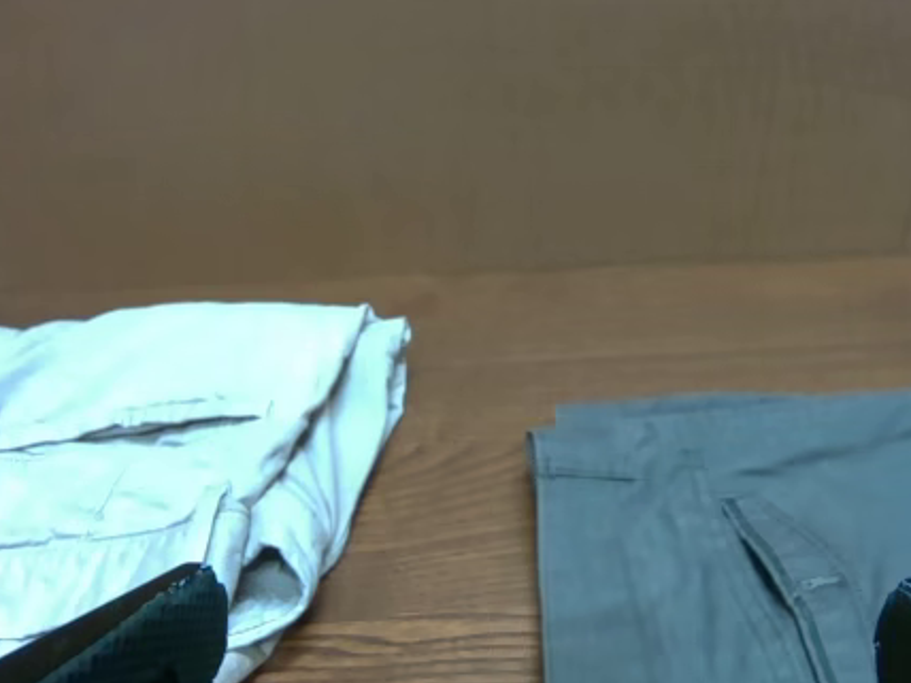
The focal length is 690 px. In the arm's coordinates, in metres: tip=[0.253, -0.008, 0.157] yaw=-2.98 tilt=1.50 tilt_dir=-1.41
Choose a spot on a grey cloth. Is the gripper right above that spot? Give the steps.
Grey cloth: at (748, 509)
Spot straight below the gripper: below the image
Error right in the image ≈ 0.091 m
Error up in the image ≈ 0.186 m
Image right, in the arm's axes = (cos(yaw), sin(yaw)) = (cos(-2.98), sin(-2.98)) = (-0.987, -0.161)
Image up, in the arm's axes = (-sin(yaw), cos(yaw)) = (0.161, -0.987)
Move = error right × image right + error up × image up = 0.091 × (-0.987, -0.161) + 0.186 × (0.161, -0.987) = (-0.060, -0.198) m
Goal = tip + move = (0.253, -0.008) + (-0.060, -0.198) = (0.193, -0.206) m
Distance to move = √((-0.060)² + (-0.198)²) = 0.207 m
Lined up (within 0.02 m)? 0.207 ≥ 0.02, so no
